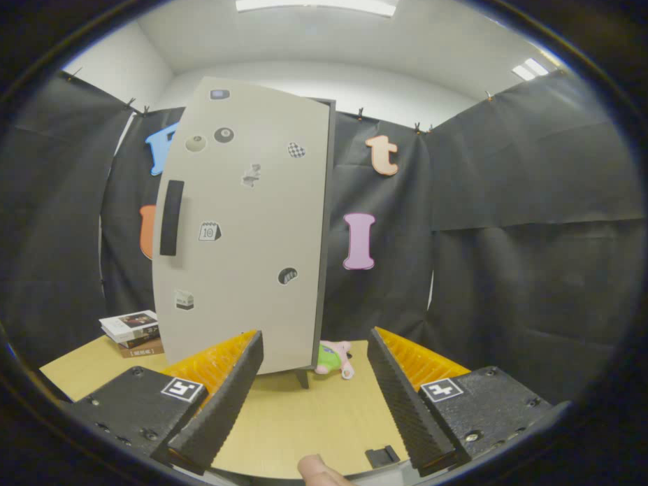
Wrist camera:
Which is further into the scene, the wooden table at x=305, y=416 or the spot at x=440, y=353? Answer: spot at x=440, y=353
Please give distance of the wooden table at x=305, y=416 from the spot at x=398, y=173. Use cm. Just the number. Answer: 131.0
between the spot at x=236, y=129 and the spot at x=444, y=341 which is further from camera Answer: spot at x=444, y=341
